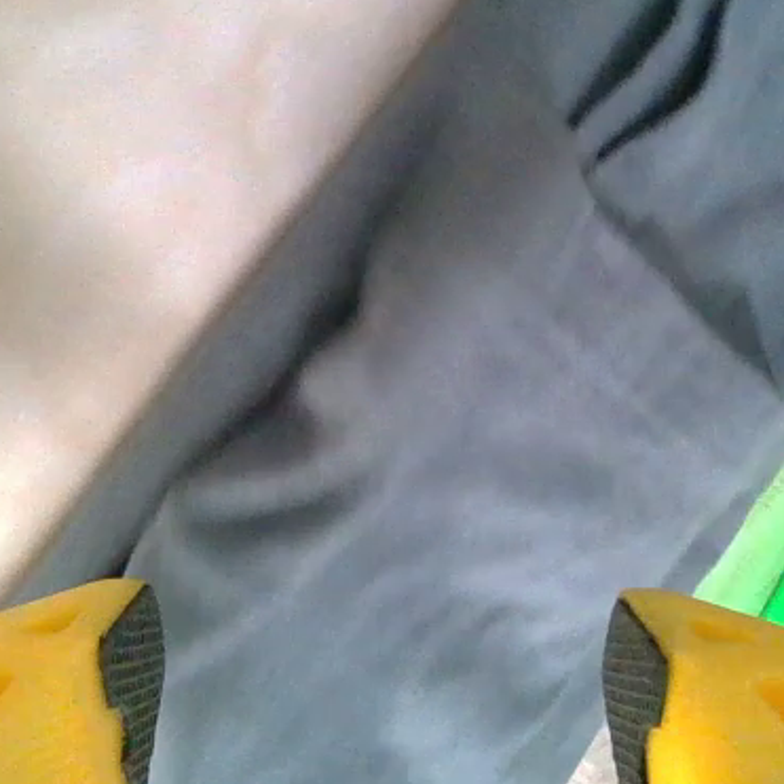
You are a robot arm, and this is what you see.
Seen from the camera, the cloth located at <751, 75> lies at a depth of 173 millimetres.
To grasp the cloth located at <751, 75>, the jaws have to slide right.
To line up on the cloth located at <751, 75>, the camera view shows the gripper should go up.
